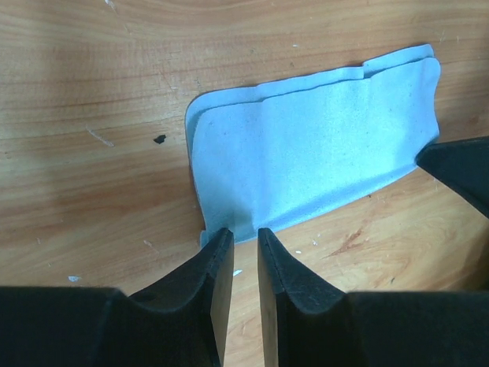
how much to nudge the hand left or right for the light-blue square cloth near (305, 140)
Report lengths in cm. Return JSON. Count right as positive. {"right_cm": 2.8}
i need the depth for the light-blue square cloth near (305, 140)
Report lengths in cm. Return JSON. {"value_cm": 15.2}
